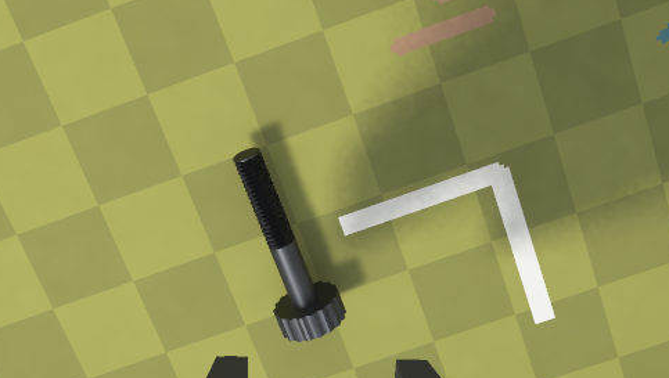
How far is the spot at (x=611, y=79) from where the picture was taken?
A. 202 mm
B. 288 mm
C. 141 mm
C. 141 mm
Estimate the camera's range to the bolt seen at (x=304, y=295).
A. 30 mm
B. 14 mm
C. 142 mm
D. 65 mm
C. 142 mm
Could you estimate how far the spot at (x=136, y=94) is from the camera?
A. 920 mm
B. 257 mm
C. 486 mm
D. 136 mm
D. 136 mm
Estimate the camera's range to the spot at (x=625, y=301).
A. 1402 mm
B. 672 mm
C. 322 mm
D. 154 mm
D. 154 mm
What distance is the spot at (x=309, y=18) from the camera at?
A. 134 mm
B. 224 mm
A. 134 mm
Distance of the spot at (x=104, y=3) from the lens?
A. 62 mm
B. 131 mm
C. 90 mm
B. 131 mm
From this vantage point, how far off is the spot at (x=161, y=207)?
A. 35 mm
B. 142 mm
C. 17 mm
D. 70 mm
B. 142 mm
